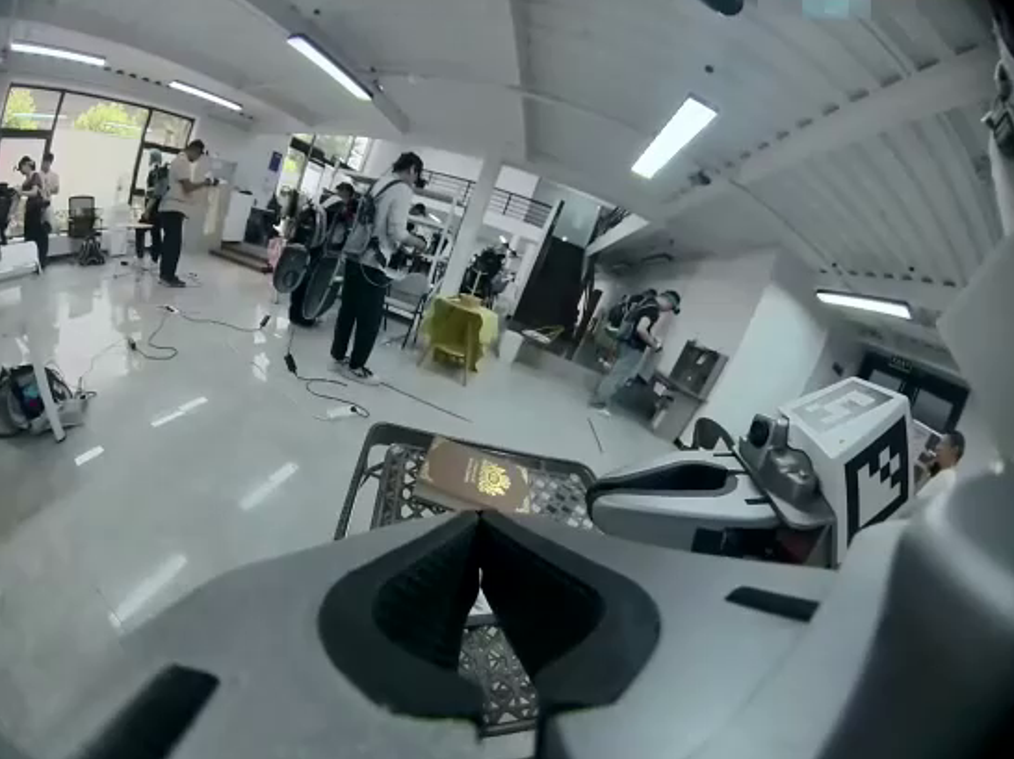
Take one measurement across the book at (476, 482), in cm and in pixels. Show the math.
Real span ≈ 21.3 cm
Edges: (422, 466), (529, 499)
Span in pixels = √((529 − 422)² + (499 − 466)²) = 112 px
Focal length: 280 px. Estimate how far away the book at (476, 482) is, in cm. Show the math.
Distance = focal length × real span ÷ span in pixels = 280 × 21.3 ÷ 112 = 53.2 cm
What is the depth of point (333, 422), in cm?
150.7
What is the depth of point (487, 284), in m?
4.361
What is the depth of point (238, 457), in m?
1.025
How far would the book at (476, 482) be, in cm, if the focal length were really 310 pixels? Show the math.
Distance = focal length × real span ÷ span in pixels = 310 × 21.3 ÷ 112 = 59.0 cm
